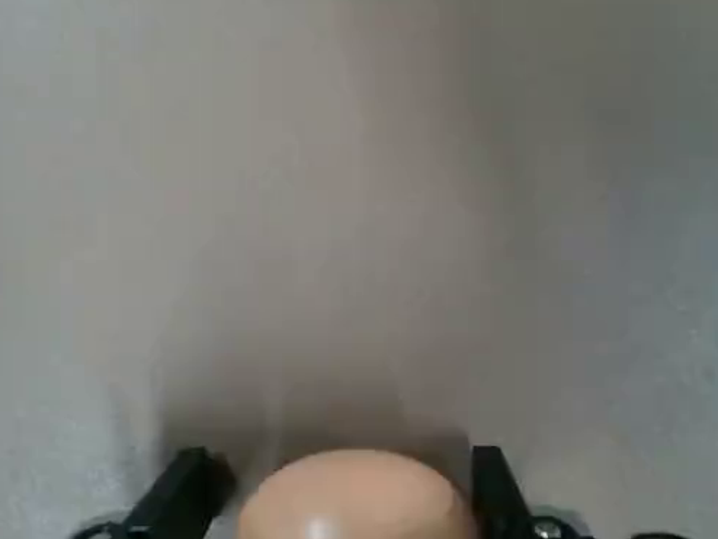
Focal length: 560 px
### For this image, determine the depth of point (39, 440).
Point (39, 440) sits about 14.8 centimetres away.

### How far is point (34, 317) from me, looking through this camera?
Approximately 15.0 centimetres.

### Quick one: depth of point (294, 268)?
Close to 15.2 centimetres.

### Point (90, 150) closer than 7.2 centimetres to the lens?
nope

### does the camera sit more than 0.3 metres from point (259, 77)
nope

